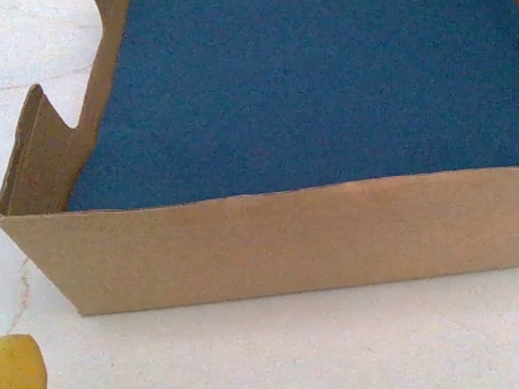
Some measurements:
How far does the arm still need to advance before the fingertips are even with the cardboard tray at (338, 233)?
0.046 meters
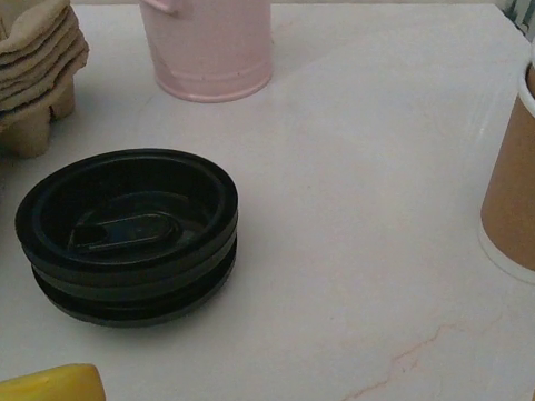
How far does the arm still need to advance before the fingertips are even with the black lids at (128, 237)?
0.106 meters
